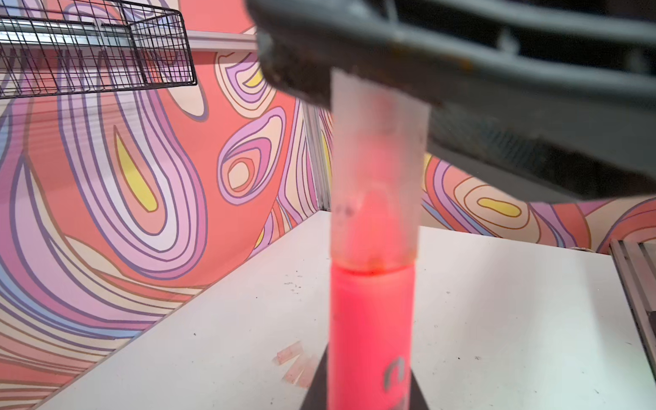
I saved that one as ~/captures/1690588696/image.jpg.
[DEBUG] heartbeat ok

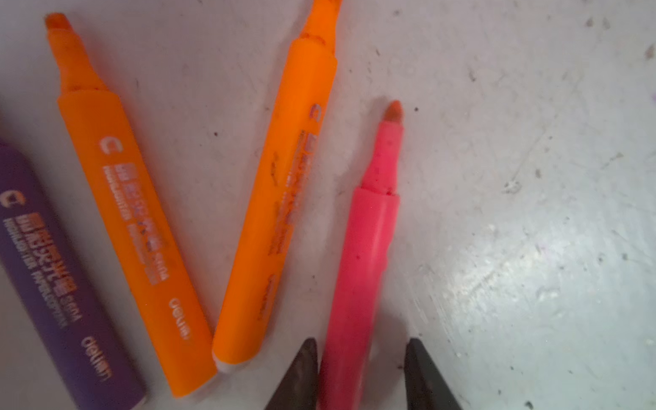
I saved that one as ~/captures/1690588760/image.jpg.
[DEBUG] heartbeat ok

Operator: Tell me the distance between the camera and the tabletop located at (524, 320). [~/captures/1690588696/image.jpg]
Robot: 39.7cm
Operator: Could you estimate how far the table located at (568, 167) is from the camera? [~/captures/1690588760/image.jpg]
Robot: 8.2cm
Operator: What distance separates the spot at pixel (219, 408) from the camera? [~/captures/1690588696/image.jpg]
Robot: 38.8cm
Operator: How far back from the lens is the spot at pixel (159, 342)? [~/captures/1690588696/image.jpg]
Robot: 51.9cm
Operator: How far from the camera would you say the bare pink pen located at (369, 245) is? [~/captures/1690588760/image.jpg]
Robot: 8.3cm
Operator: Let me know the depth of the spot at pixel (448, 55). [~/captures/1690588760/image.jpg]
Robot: 8.4cm
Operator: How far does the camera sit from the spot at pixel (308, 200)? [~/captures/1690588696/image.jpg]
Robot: 90.9cm
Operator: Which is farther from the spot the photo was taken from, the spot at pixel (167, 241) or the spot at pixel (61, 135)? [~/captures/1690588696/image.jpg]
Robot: the spot at pixel (167, 241)
